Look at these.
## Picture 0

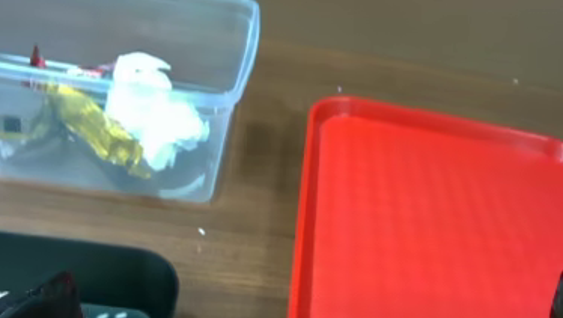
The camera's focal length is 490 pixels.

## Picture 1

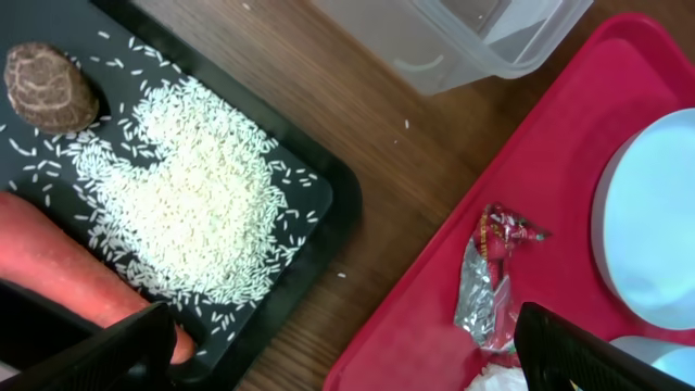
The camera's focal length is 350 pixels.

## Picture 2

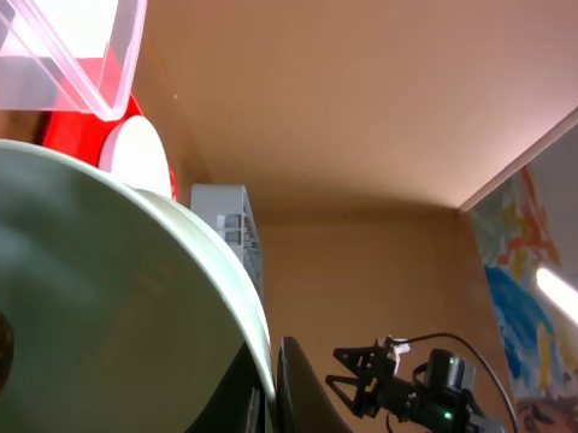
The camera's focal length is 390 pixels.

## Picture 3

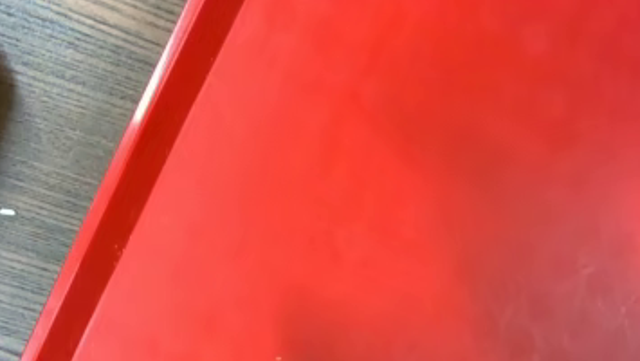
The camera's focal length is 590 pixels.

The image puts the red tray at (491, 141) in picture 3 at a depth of 8.9in.
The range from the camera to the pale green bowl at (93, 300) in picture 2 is 4.9in.
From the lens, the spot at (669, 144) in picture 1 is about 12.0in away.
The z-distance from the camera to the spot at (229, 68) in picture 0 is 18.1in.
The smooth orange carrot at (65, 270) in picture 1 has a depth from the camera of 7.5in.
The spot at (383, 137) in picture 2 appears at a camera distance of 32.0in.
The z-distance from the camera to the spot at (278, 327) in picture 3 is 8.8in.
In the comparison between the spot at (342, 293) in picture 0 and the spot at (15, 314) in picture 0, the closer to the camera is the spot at (15, 314) in picture 0.
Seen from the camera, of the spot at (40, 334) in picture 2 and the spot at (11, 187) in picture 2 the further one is the spot at (40, 334) in picture 2.
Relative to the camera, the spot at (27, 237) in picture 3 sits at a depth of 8.4in.
